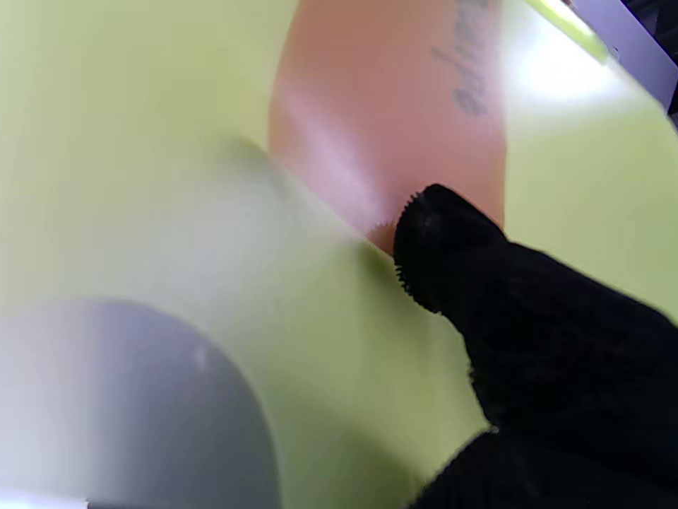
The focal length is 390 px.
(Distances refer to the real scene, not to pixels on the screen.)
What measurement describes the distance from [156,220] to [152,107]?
0.089 feet

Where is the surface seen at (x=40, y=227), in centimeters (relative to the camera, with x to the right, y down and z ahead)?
(-6.2, -0.6, 8.0)

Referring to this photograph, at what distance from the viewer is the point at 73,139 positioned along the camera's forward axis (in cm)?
8.4

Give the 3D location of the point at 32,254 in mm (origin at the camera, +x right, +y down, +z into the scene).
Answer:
(-63, 0, 79)

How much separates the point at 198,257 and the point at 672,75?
307.8 cm

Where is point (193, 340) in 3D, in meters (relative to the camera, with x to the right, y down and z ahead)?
(-0.033, 0.020, 0.089)

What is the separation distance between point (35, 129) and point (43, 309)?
38mm

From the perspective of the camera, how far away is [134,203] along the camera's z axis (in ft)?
0.29

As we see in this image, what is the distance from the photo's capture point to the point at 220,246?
0.309 ft

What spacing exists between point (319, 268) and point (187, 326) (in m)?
0.04

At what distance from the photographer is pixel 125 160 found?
3.46 inches

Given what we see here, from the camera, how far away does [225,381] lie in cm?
9.0

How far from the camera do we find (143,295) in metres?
0.09

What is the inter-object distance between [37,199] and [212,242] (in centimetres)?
3.6

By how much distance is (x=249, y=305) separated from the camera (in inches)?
3.76

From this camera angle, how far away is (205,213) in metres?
0.09

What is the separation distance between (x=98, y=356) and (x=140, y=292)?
1.5 cm

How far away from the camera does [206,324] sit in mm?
91
